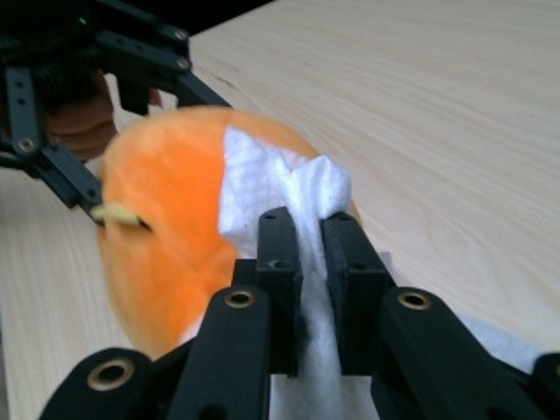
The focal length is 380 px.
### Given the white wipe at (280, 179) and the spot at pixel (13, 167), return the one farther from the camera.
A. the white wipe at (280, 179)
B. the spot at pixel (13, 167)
B

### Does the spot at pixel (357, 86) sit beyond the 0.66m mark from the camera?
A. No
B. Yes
A

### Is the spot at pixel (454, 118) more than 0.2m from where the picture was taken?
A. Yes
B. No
A

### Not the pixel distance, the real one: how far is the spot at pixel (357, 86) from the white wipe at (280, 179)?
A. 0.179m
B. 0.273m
B

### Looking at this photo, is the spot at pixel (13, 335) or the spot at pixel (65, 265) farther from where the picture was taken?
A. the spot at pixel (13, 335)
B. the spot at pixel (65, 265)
B

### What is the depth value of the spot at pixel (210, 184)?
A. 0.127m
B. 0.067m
A

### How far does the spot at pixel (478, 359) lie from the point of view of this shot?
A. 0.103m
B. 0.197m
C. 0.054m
C

